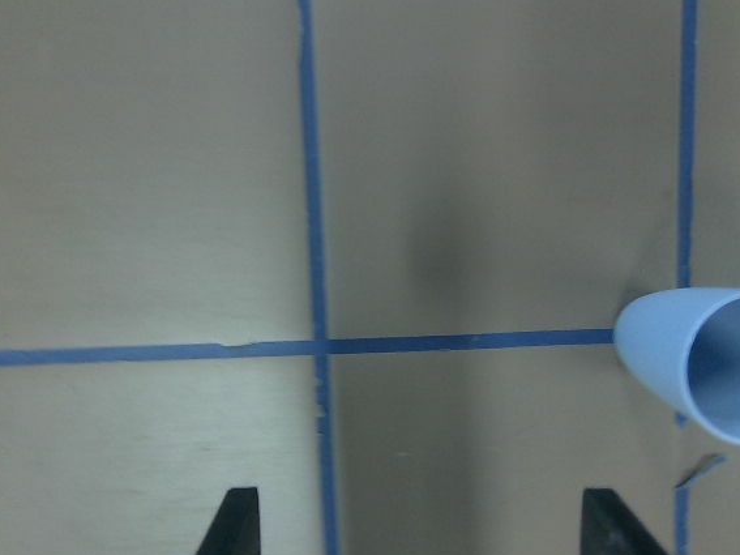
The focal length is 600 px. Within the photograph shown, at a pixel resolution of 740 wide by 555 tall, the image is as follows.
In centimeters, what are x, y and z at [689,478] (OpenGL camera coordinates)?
(22.7, -14.3, -42.5)

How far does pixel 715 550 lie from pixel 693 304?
0.21 meters

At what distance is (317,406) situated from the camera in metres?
0.42

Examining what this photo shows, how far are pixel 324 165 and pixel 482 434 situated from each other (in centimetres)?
21.6

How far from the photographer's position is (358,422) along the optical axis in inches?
16.53

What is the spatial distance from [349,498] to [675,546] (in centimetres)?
23.6

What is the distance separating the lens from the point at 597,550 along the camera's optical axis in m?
0.14

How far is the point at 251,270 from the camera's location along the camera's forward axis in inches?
16.32

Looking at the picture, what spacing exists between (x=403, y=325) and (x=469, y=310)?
0.153ft

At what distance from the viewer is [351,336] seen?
41.7 cm

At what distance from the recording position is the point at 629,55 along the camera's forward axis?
41.2cm

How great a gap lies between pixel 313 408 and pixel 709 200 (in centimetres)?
31.0

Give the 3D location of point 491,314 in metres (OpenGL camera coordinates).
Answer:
(0.084, -0.025, -0.418)

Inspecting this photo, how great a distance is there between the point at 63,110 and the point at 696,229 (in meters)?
0.44

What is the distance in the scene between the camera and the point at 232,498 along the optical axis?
0.462ft

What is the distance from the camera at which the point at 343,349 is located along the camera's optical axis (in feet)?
1.37

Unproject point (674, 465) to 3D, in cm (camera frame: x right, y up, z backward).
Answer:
(21.6, -13.4, -42.4)

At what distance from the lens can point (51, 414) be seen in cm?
41.6
